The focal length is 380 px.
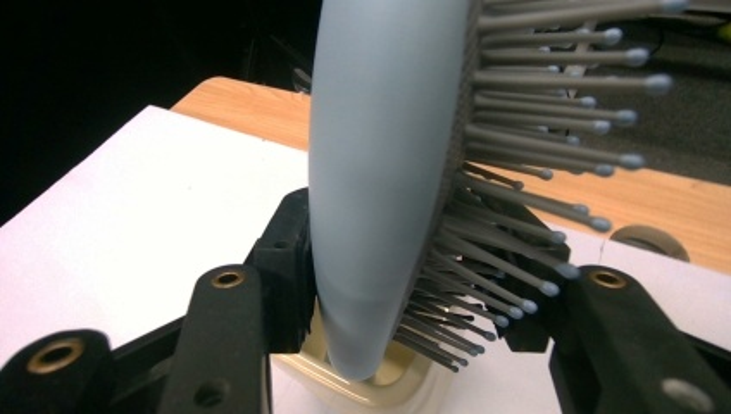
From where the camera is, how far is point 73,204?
0.382 meters

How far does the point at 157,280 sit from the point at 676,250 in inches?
15.53

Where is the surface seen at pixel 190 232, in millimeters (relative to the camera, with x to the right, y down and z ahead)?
(-155, 22, 332)

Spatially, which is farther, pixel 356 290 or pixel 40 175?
pixel 40 175

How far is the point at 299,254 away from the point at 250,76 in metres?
1.496

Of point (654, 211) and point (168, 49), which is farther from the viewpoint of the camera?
point (168, 49)

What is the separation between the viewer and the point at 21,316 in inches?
12.04

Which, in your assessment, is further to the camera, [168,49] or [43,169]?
[168,49]

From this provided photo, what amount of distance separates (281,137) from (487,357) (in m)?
0.310

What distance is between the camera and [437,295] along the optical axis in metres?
0.089

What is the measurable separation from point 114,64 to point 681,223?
128.3 centimetres

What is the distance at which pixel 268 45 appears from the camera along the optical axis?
139.9cm

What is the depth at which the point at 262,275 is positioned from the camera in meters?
0.077

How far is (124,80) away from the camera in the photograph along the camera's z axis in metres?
1.084

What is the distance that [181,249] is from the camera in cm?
32.1

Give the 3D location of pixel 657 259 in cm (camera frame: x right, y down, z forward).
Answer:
(19.4, 3.5, 24.6)

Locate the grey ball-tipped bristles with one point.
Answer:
(552,130)

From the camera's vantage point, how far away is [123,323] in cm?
28.6
